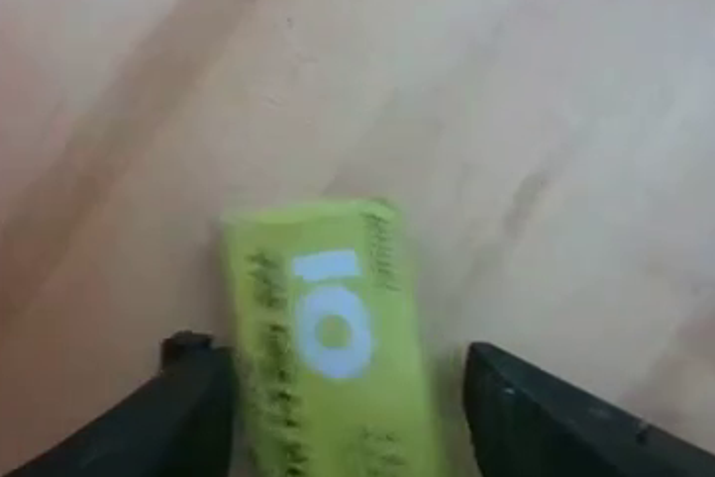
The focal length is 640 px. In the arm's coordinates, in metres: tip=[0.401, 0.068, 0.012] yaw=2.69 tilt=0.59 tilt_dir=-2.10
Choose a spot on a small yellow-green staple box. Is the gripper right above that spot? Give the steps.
Small yellow-green staple box: pixel (333, 371)
Going straight down, the gripper lands at: (351, 369)
Error right in the image ≈ -0.004 m
Error up in the image ≈ -0.001 m
Image right, in the arm's axes = (cos(yaw), sin(yaw)) = (cos(2.69), sin(2.69)) = (-0.900, 0.436)
Image up, in the arm's axes = (-sin(yaw), cos(yaw)) = (-0.436, -0.900)
Move = error right × image right + error up × image up = -0.004 × (-0.900, 0.436) + (-0.001) × (-0.436, -0.900) = (0.004, -0.001) m
Target = tip + move = (0.401, 0.068) + (0.004, -0.001) = (0.405, 0.067) m
Distance to move = √(0.004² + (-0.001)²) = 0.004 m
Lined up (within 0.02 m)? 0.004 < 0.02, so yes
